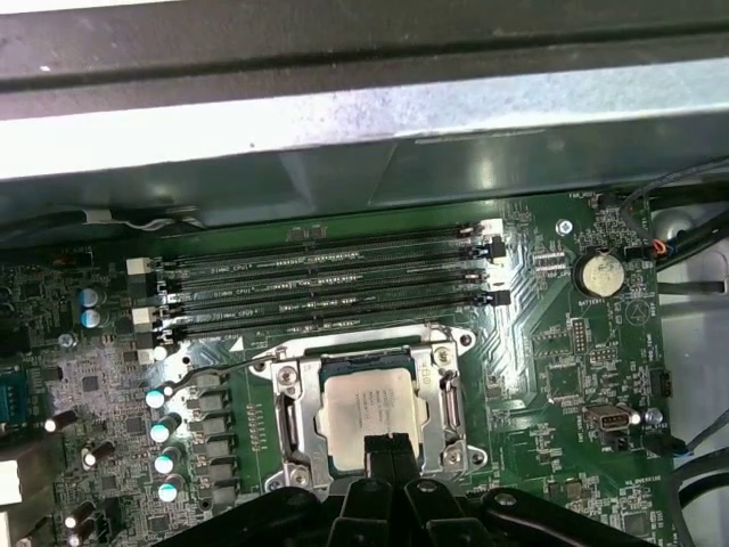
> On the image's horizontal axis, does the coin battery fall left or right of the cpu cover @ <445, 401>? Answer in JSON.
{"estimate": "right"}
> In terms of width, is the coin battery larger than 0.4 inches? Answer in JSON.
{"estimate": true}
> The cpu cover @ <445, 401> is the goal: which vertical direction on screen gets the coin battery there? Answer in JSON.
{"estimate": "down"}
